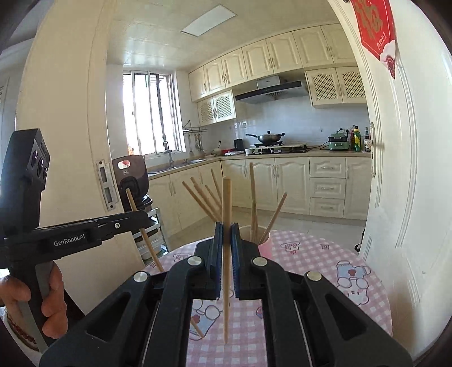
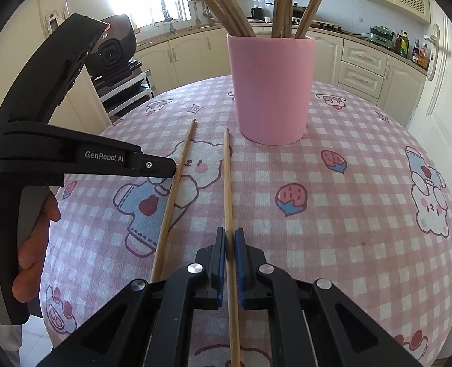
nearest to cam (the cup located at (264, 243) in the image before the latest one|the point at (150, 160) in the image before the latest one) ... the cup located at (264, 243) in the image before the latest one
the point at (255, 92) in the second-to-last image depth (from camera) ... 188 cm
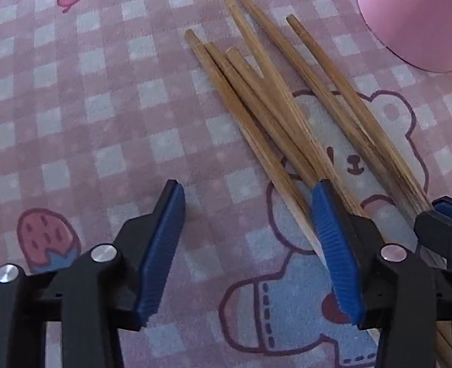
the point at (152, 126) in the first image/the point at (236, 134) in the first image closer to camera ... the point at (152, 126) in the first image
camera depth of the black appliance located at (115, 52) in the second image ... 52 cm
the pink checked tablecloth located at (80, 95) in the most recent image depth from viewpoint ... 13 cm
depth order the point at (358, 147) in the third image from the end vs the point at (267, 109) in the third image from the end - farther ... the point at (267, 109) in the third image from the end
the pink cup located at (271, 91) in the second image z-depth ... 14 cm
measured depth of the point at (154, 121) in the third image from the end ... 224 cm
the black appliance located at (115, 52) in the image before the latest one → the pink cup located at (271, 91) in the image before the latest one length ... 79 cm
